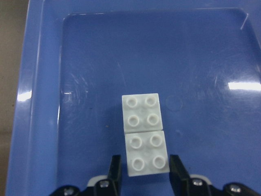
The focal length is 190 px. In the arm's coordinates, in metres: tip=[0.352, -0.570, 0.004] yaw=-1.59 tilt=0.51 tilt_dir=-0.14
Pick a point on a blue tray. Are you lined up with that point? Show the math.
Blue tray: at (40, 102)
Where the gripper would land: (145, 166)
Offset right in the picture ≈ -0.089 m
Offset up in the picture ≈ 0.051 m
Picture right, in the arm's axes = (cos(yaw), sin(yaw)) = (cos(-1.59), sin(-1.59)) = (-0.019, -1.000)
Picture up, in the arm's axes = (-sin(yaw), cos(yaw)) = (1.000, -0.019)
Move = offset right × picture right + offset up × picture up = -0.089 × (-0.019, -1.000) + 0.051 × (1.000, -0.019) = (0.053, 0.088) m
New position = tip + move = (0.352, -0.570) + (0.053, 0.088) = (0.405, -0.482) m
Length of the move = √(0.053² + 0.088²) = 0.103 m
Lined up (within 0.02 m)? 0.103 ≥ 0.02, so no
